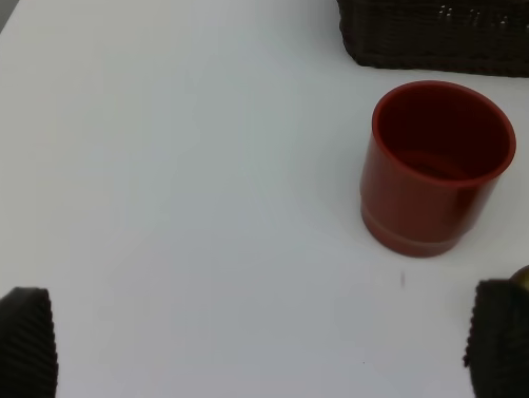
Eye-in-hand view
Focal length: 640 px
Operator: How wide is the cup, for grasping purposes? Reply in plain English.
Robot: The width across the cup works out to 7.3 centimetres.
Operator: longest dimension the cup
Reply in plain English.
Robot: Taking its longest dimension, the cup measures about 11.0 centimetres.
